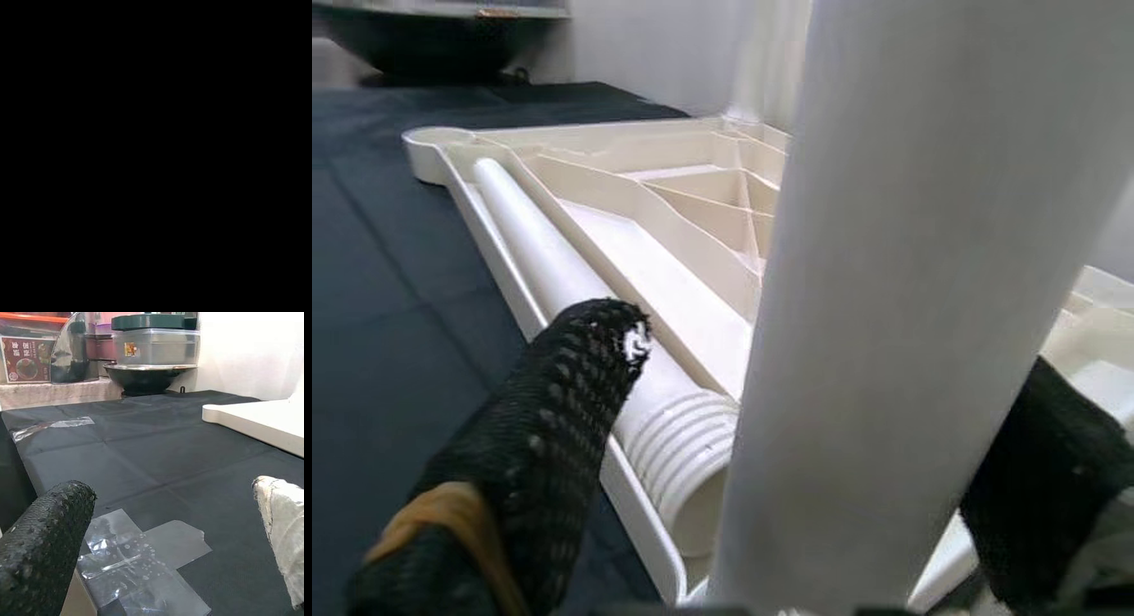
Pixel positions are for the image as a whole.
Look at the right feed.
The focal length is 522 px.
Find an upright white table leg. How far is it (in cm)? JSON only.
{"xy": [916, 255], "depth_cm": 5.5}
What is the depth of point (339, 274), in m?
0.30
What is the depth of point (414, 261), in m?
0.32
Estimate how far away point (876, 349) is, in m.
0.06
